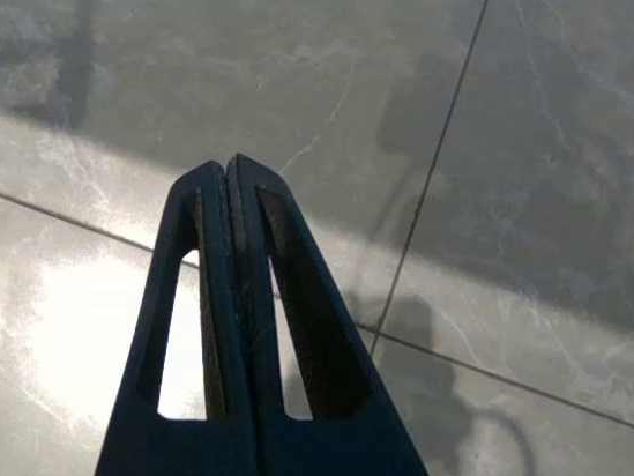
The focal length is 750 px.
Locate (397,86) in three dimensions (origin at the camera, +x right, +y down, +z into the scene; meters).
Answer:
(0.070, -0.138, 0.706)

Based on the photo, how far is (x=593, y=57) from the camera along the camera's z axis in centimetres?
73.1

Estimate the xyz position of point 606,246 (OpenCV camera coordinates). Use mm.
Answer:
(246, 7, 710)

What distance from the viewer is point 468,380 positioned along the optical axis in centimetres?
68.0

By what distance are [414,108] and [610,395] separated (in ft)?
0.973

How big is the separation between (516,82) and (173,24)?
1.043 feet

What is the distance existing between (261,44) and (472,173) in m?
0.224

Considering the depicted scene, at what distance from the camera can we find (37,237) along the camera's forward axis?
25.55 inches

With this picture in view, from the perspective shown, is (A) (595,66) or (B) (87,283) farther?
(A) (595,66)

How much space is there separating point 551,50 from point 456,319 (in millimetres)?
262

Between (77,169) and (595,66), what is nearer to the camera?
(77,169)

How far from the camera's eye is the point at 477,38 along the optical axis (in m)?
0.720

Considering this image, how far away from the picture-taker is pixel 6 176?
2.136 ft

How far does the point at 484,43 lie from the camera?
0.720 meters

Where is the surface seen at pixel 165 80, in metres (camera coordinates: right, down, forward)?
(-0.141, -0.146, 0.681)

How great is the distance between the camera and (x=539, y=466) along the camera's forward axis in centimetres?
68.0

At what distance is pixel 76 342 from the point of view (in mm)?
643

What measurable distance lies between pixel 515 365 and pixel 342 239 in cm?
18.1

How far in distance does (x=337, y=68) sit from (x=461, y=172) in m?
0.145

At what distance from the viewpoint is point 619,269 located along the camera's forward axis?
70.9cm
